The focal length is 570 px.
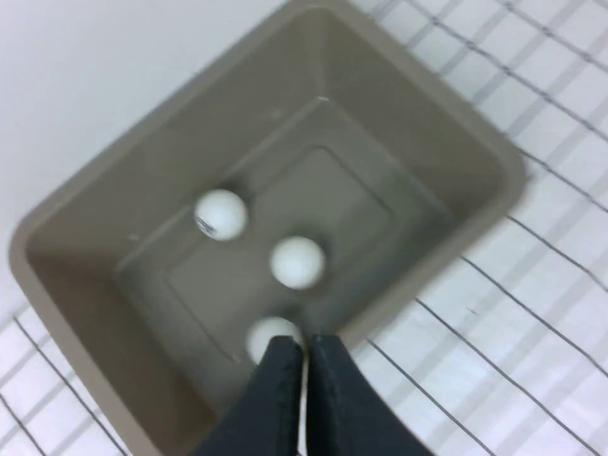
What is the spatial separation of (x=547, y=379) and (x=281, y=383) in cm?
37.7

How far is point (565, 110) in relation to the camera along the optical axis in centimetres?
49.6

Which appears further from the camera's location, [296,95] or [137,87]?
[296,95]

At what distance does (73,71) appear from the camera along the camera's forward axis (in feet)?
1.110

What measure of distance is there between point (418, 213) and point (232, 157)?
161 millimetres

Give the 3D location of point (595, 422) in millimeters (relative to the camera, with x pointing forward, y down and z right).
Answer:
(399, 134, 201)

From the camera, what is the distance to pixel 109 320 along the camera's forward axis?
1.375 ft

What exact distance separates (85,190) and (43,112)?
69mm

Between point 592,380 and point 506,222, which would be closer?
point 592,380

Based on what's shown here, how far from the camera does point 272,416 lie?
83 millimetres

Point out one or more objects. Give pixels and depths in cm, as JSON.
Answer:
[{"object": "olive-brown bin", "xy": [421, 159], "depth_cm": 44.3}]

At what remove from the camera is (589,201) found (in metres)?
0.468

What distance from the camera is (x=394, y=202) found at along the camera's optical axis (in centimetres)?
46.3

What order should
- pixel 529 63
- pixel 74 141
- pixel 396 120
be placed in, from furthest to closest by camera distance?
pixel 529 63 > pixel 396 120 > pixel 74 141

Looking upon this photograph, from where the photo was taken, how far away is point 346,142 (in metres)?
0.485

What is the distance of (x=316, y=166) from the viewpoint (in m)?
0.482

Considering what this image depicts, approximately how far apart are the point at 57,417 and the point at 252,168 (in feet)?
0.839

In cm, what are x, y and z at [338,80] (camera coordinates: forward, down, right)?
(46.9, -12.1, 2.8)
